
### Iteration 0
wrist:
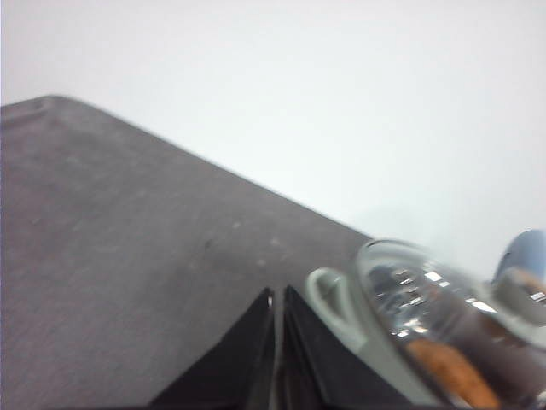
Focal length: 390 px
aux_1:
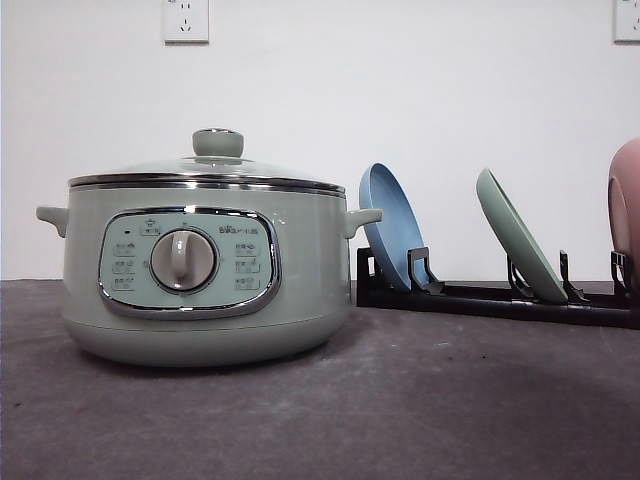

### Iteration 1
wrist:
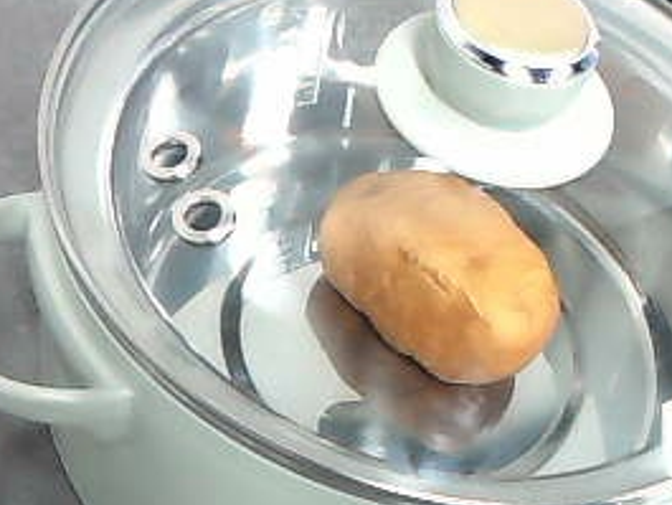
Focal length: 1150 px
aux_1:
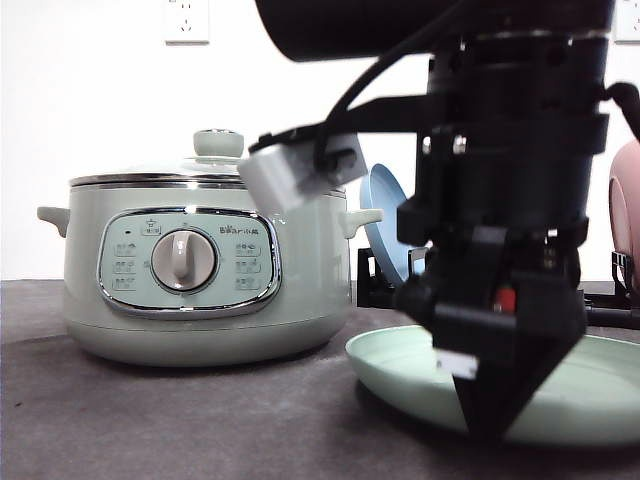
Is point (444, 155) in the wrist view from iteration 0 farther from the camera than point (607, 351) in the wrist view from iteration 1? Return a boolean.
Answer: True
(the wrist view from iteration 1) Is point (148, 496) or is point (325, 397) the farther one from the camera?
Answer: point (325, 397)
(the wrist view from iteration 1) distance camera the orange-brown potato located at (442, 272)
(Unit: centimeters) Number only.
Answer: 38.1
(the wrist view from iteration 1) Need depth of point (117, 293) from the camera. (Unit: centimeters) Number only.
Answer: 30.9
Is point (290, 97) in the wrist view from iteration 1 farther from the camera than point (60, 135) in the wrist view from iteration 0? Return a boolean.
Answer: False
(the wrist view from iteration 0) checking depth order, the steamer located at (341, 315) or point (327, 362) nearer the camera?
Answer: point (327, 362)
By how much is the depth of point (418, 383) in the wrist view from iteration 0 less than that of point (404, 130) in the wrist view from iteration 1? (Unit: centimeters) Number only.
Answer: 9.0
